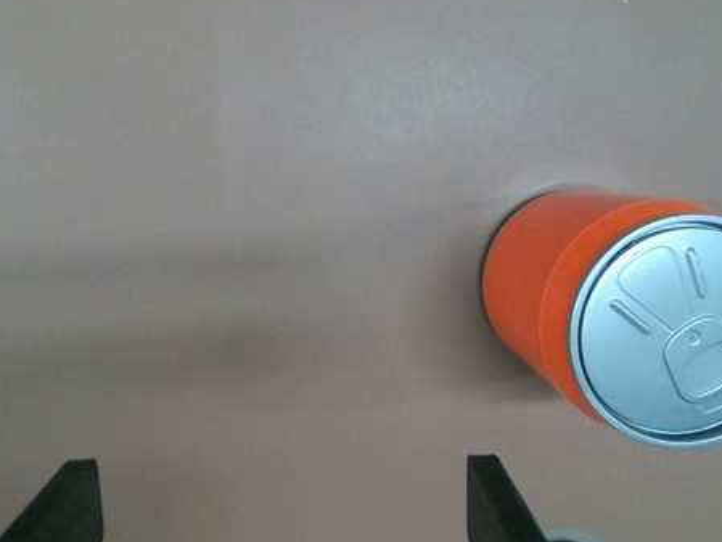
<question>For alignment with the grey pull-tab lid at <692, 312>, would you move the gripper left or right?</question>
<answer>Right.</answer>
<question>How far must the end effector move forward until its tips are level with the grey pull-tab lid at <692, 312>?</question>
<answer>Approx. 25.5 cm.</answer>
